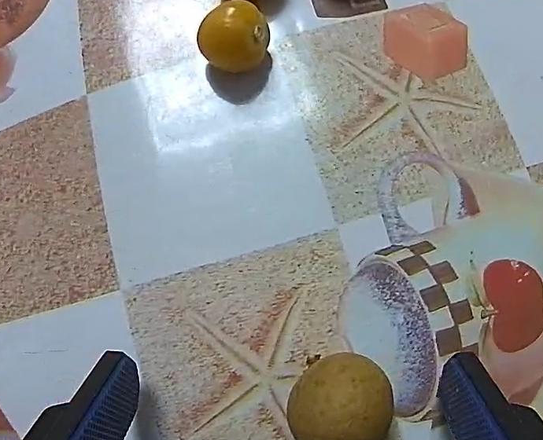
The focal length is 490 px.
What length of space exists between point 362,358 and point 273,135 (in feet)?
0.229

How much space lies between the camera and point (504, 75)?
14.5cm

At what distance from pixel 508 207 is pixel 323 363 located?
7.4 cm

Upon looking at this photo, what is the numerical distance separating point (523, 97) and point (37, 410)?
0.184m

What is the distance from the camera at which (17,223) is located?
141mm

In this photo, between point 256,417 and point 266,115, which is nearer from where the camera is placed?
point 256,417

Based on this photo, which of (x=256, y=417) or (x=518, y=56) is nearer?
(x=256, y=417)

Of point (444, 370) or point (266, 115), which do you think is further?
point (266, 115)

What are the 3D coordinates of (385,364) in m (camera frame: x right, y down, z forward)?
(0.031, 0.039, 0.125)

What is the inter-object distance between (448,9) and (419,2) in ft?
0.035

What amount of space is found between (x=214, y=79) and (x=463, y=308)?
10.3 cm

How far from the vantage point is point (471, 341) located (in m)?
0.125

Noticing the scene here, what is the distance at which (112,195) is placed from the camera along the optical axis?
0.141 meters

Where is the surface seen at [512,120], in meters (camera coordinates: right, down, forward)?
(0.077, -0.032, 0.141)

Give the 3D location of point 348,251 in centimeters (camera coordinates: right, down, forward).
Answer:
(2.1, 0.9, 13.3)

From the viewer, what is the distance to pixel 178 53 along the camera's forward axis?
153 mm

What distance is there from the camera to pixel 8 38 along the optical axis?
16.1cm

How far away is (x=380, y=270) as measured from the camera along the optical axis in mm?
131

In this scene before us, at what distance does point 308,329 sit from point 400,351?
2.6 centimetres

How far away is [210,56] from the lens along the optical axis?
0.458ft

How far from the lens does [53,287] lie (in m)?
0.135
